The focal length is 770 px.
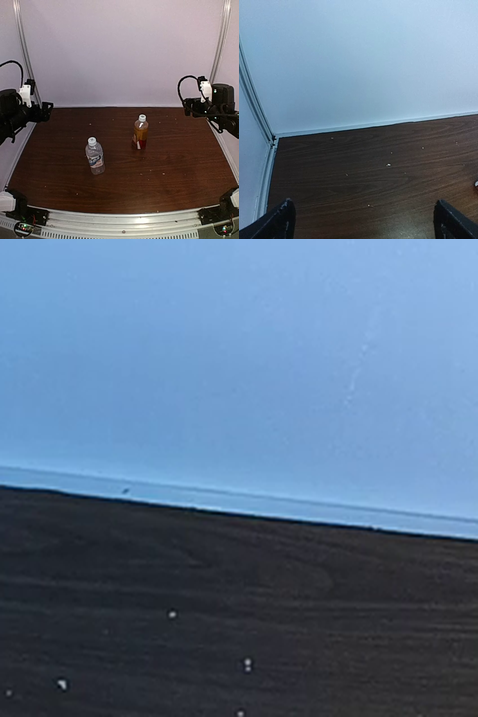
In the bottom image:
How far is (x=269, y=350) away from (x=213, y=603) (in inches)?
6.68

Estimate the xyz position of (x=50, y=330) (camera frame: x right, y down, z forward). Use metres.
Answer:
(-0.125, -0.100, 0.496)

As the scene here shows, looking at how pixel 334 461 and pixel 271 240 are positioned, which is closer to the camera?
pixel 271 240

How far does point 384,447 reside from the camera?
0.556m

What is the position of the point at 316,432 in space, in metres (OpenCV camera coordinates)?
(0.056, -0.033, 0.548)

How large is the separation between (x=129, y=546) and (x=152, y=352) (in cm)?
13.3

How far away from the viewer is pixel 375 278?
0.468 meters

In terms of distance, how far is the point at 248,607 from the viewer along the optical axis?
19.45 inches

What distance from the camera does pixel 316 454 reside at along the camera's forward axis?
1.840 ft

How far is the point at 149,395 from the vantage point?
530 mm

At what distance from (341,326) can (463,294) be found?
0.083 meters

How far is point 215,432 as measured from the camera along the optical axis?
549 millimetres

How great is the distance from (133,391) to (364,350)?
16.1cm

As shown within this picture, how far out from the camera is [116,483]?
0.568 m

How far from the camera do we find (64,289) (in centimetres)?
47.6

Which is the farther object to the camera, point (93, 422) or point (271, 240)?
point (93, 422)

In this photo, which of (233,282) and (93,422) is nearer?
(233,282)

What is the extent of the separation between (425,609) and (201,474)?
0.192 m

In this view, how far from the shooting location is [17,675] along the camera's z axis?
0.432 m

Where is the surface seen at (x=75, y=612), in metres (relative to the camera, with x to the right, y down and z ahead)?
(-0.103, 0.085, 0.472)

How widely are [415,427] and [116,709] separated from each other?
0.285 metres
